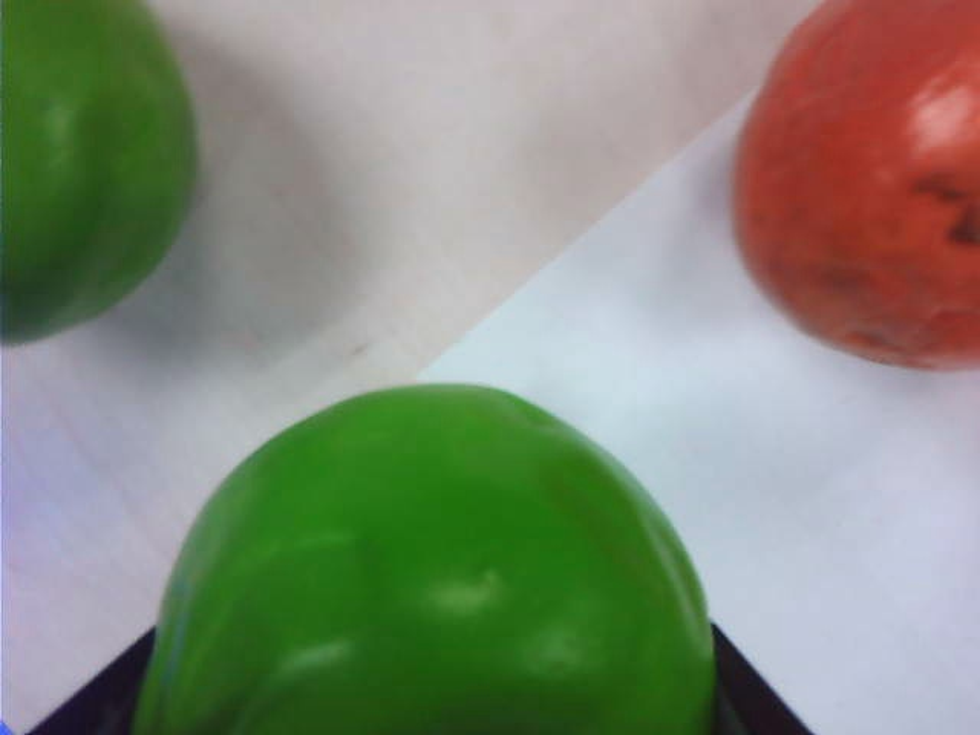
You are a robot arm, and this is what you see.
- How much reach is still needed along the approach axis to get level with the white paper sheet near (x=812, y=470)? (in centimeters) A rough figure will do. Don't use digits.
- Eight centimetres
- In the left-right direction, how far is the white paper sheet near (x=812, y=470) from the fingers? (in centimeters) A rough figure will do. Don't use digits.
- Right: nine centimetres
